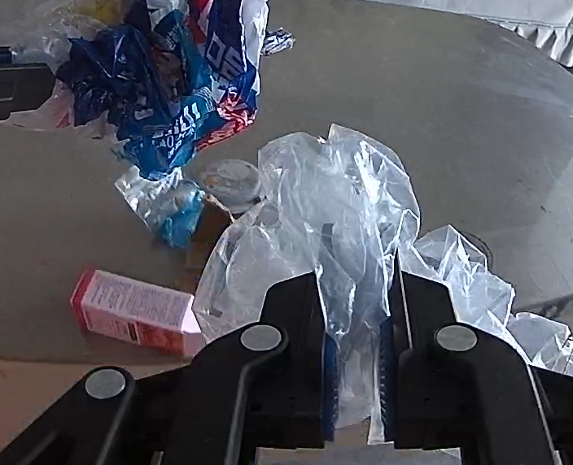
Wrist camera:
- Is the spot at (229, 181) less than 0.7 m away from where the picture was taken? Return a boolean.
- True
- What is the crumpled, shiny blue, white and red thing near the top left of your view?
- Crumpled plastic packaging
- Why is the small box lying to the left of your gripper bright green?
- The small box to the left of the gripper is pink, not green.
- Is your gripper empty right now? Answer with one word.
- No
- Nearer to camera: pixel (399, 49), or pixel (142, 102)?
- Pixel (142, 102) is nearer the lens.
